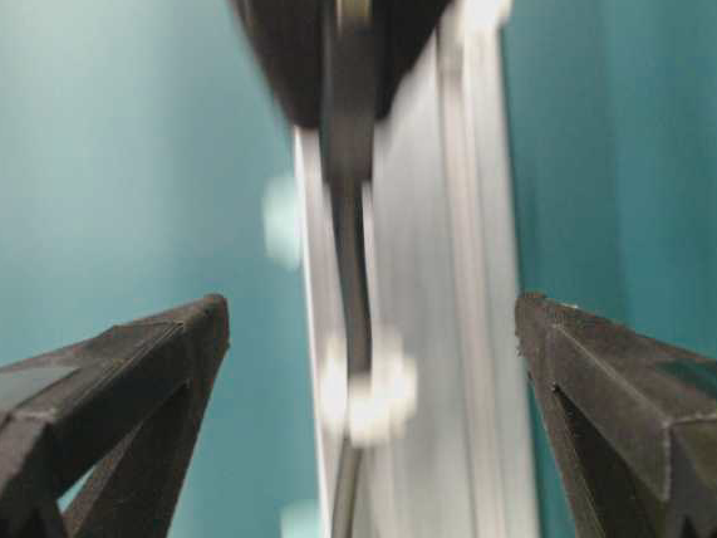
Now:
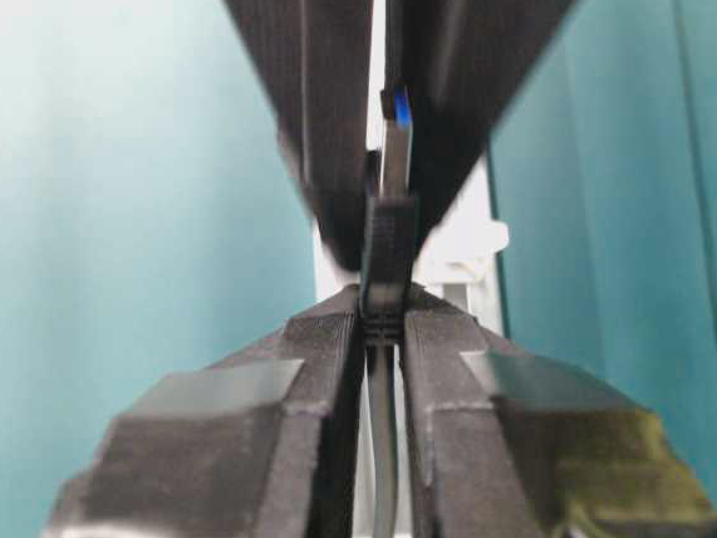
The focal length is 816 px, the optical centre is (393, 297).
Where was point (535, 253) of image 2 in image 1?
[547, 115]
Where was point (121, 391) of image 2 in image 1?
[101, 264]
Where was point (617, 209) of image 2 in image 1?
[636, 68]
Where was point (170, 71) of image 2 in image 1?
out of view
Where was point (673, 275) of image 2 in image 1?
[697, 140]
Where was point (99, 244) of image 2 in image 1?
[72, 106]
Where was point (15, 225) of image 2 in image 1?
out of view
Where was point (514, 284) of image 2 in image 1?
[524, 149]
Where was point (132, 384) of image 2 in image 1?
[113, 256]
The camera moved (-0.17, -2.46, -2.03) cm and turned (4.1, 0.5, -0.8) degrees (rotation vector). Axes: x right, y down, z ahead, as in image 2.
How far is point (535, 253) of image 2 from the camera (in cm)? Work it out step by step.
Same point in image 1: (547, 115)
Lens distortion: small
With the camera's turn undone = (547, 115) rotated by (-4.1, -0.5, 0.8) degrees = (540, 178)
Parallax in y = 178 − 253 = -75 px
Pixels from centre = 178 − 297 = -119 px
Depth = (focal length × move down − pixels from centre × move ahead) / parallax = (816 × (-2.46) − (-119) × (-2.03)) / (-75) = (-2007.36 − 241.57) / (-75) = -2248.93 / (-75) = 30.0 cm
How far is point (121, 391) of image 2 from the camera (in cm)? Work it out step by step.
Same point in image 1: (101, 264)
Lens distortion: small
With the camera's turn undone = (101, 264) rotated by (-4.1, -0.5, 0.8) degrees = (93, 318)
Parallax in y = 318 − 391 = -73 px
Pixels from centre = 318 − 297 = 21 px
Depth = (focal length × move down − pixels from centre × move ahead) / parallax = (816 × (-2.46) − 21 × (-2.03)) / (-73) = (-2007.36 − (-42.63)) / (-73) = -1964.73 / (-73) = 26.9 cm
